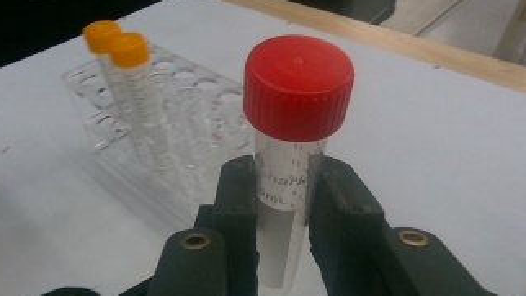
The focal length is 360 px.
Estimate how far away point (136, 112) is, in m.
0.220
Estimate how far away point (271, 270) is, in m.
0.106
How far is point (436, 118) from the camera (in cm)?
33.1
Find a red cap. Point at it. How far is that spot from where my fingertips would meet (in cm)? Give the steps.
Where the fingertips would meet: at (285, 210), depth ~ 11.2 cm
Red cap: at (299, 71), depth ~ 6.0 cm
Ahead = object depth - fingertip depth = 6.0 - 11.2 = -5.2 cm
Right of the fingertips ~ -0.2 cm
Down from the fingertips ~ -2.7 cm
Distance = sqrt(ahead**2 + right**2 + down**2) = sqrt((-5.2)**2 + (-0.2)**2 + (-2.7)**2) = 5.9 cm
